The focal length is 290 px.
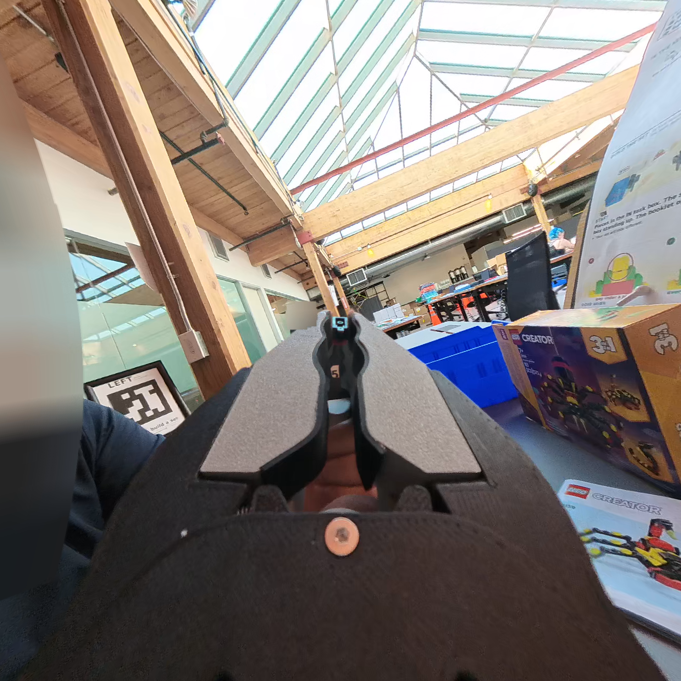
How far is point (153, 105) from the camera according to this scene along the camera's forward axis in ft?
8.49

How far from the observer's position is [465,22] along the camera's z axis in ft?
15.16

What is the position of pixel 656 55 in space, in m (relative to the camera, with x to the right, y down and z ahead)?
(0.365, -0.329, 0.330)

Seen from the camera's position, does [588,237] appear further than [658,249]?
Yes

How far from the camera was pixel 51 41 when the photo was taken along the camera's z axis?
76.59 inches

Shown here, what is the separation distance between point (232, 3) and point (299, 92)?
1406 mm

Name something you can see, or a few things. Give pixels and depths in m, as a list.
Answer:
- booklet (626, 544): 0.193 m
- box (604, 390): 0.238 m
- bin (468, 362): 0.459 m

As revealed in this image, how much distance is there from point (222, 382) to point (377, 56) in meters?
6.08

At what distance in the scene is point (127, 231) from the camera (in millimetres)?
2869

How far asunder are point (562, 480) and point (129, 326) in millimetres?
3680

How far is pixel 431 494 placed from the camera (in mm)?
62

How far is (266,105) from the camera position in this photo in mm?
4047

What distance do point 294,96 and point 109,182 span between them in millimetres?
2926

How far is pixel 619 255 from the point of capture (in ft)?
1.03

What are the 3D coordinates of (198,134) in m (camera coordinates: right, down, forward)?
(-1.519, -2.195, 3.047)

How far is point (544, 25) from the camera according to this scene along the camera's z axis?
4.59 metres

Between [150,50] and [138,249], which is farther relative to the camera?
[150,50]

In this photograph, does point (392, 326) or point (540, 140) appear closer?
point (392, 326)
